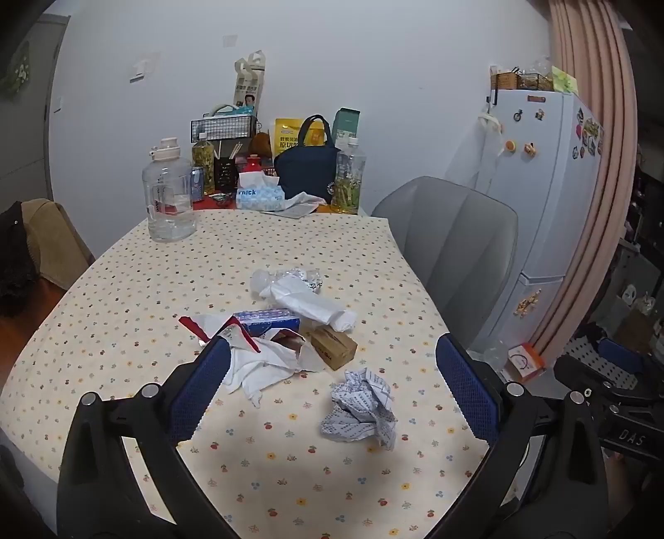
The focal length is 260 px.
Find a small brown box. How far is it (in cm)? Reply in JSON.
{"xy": [335, 347], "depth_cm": 26.7}
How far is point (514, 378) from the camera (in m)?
1.007
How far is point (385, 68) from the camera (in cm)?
87.8
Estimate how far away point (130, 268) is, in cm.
37.7
